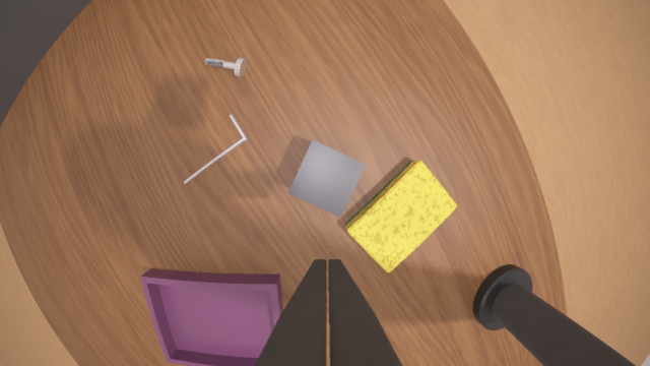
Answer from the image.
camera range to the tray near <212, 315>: 28.2 cm
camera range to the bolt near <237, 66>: 24.2 cm
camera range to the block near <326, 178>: 22.5 cm
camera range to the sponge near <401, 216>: 25.3 cm
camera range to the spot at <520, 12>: 88.8 cm
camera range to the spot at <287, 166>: 27.2 cm
